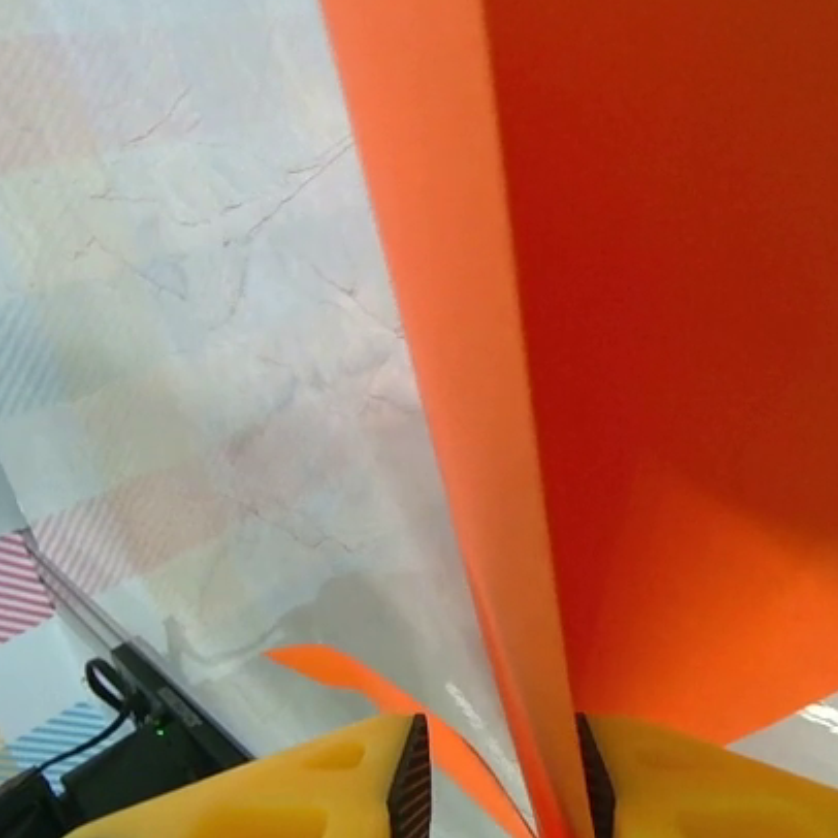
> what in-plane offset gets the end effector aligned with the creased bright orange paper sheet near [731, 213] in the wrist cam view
2.3 centimetres right and 5.8 centimetres up.
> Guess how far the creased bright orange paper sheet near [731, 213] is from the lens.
The creased bright orange paper sheet near [731, 213] sits about 8.0 centimetres away.
